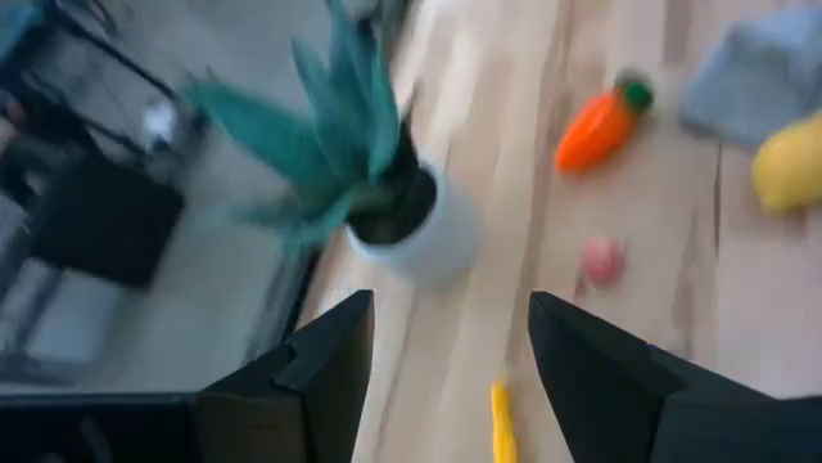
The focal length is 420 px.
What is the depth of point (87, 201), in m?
2.03
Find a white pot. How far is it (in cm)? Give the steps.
Position in the image: (429, 257)
Opposite edges: (388, 266), (466, 196)
Size in the image = sqrt((466 - 388)^2 + (266 - 196)^2) = 105 px
Physical size ≈ 9.0 cm
Depth = focal length * physical size / size in the image = 420 * 9.0 / 105 = 36.0 cm
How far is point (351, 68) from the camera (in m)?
0.28
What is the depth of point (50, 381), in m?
2.28
